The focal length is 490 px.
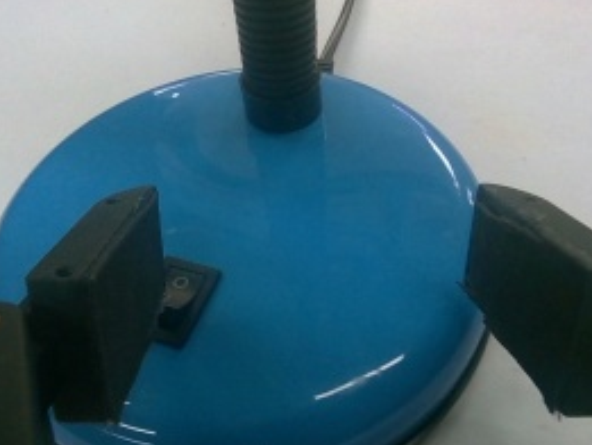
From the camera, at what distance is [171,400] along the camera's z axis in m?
0.098

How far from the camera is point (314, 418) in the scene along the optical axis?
0.318 feet

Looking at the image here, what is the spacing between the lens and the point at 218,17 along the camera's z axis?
250 mm

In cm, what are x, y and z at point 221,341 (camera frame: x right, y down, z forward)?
(-1.6, 2.5, 10.5)

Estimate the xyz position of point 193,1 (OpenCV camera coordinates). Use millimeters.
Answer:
(-55, -119, 263)

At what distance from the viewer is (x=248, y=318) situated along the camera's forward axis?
108 mm

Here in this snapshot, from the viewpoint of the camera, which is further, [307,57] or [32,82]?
[32,82]

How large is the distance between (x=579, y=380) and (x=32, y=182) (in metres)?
0.137

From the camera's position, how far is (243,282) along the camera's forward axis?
0.114m

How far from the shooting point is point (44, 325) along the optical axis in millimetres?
67

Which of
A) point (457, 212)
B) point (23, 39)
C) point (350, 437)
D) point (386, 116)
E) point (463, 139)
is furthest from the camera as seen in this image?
point (23, 39)

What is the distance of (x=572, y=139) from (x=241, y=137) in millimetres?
120

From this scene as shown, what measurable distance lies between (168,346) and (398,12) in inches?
8.14

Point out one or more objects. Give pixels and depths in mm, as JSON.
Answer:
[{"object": "small black rocker switch", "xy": [180, 294], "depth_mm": 110}]

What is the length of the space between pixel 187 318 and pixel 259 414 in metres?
0.026

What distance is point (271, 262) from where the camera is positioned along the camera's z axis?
0.386 feet

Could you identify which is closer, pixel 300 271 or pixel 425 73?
pixel 300 271

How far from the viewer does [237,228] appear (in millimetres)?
124
